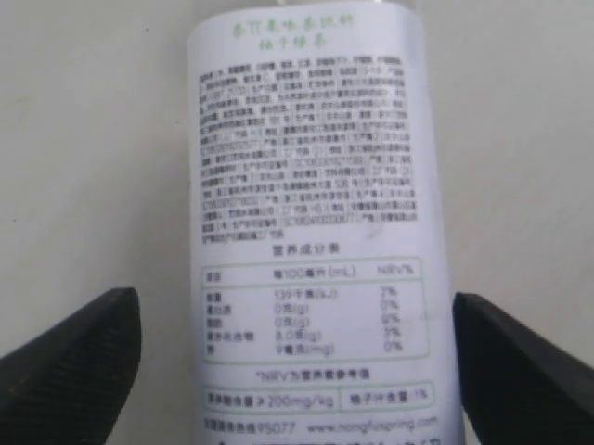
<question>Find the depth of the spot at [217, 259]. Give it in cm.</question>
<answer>I'd estimate 9.6 cm.</answer>
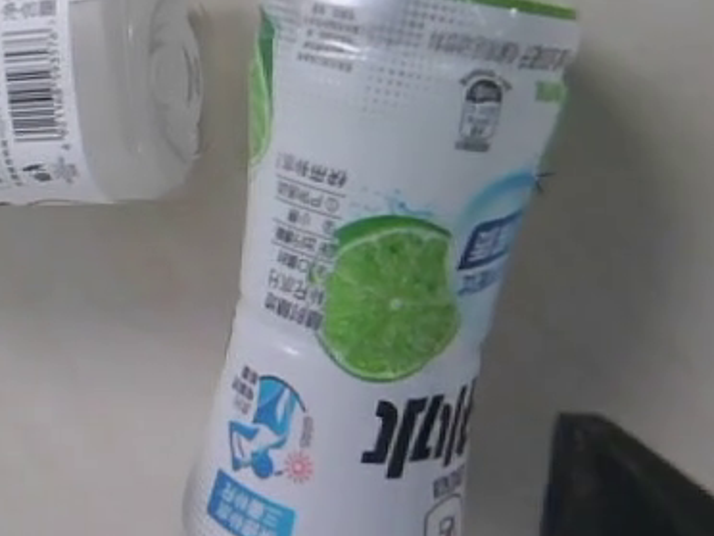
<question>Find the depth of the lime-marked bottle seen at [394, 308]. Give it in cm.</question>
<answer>I'd estimate 19.7 cm.</answer>
